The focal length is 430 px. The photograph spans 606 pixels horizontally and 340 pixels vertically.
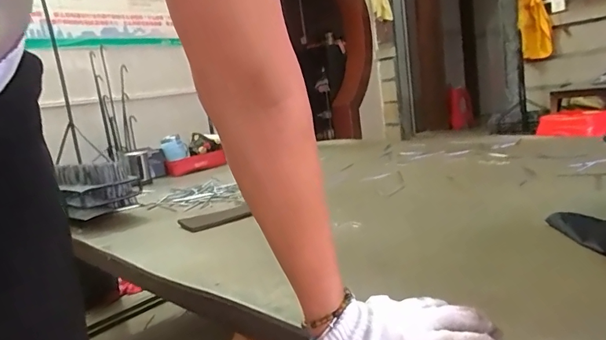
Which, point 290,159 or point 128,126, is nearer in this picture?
point 290,159

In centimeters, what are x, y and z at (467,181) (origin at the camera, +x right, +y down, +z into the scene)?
(40.1, 2.8, 105.7)

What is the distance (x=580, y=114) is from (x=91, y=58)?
2856 mm

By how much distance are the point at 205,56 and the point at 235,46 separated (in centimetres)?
2.2

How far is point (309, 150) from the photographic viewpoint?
35.3cm

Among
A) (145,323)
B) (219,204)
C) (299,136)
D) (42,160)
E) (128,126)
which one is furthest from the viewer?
(128,126)

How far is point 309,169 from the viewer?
35.5 cm

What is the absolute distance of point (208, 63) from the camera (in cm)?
29.8

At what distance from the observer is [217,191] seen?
125.4cm

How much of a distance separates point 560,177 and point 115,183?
103.3 centimetres

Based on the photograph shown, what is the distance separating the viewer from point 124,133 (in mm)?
2567

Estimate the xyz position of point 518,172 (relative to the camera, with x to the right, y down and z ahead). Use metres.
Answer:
(0.514, 0.005, 1.033)

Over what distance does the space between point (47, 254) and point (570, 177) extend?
990mm

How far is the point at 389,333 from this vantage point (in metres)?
0.391

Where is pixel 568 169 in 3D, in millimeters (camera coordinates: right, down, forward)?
(634, -2, 1037)

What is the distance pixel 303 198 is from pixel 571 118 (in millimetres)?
2666

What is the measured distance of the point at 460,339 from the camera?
380 millimetres

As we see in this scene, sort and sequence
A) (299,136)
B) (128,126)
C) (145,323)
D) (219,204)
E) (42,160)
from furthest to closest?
(128,126), (145,323), (219,204), (42,160), (299,136)

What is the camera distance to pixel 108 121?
8.676ft

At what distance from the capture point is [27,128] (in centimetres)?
52.6

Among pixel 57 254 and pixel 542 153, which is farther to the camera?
pixel 542 153

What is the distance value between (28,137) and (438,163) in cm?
103.3
